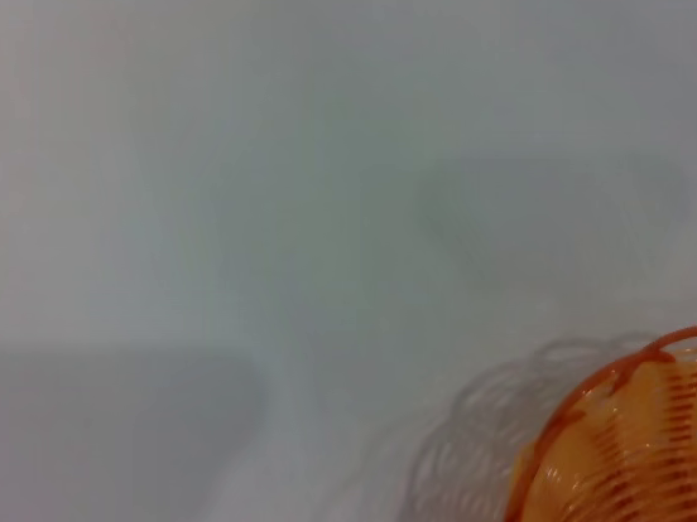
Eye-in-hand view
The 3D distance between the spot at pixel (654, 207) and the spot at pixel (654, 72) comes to 3 inches.
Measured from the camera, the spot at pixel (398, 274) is 10 inches away.
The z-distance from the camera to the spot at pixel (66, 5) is 11 inches.
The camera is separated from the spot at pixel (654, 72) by 13 inches.
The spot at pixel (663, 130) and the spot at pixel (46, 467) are 10 inches apart.
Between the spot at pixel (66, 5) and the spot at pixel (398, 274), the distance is 6 inches.
